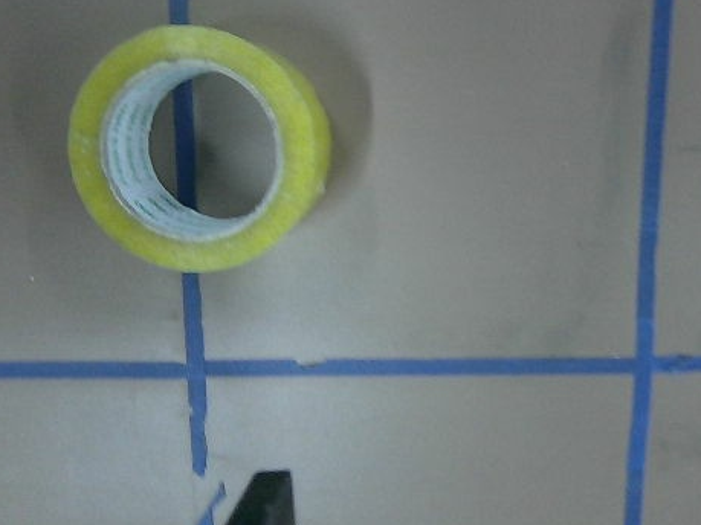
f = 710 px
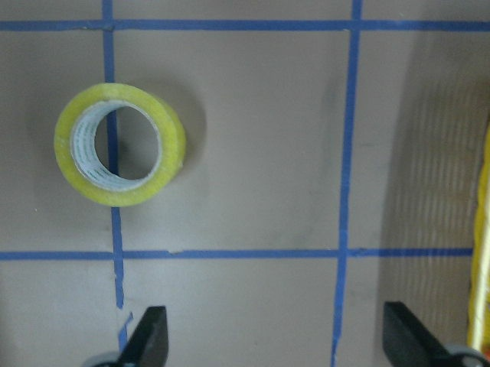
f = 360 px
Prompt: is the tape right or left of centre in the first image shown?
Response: Left

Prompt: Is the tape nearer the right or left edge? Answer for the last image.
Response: Left

